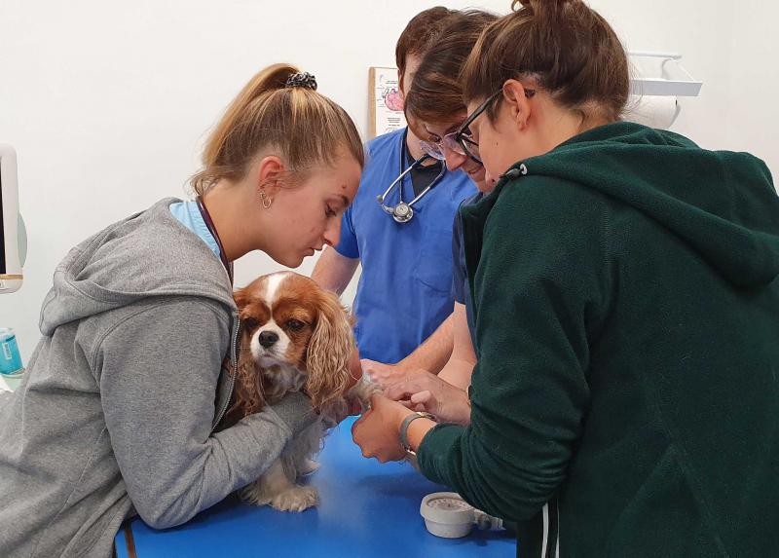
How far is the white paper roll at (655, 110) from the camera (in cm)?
298.6
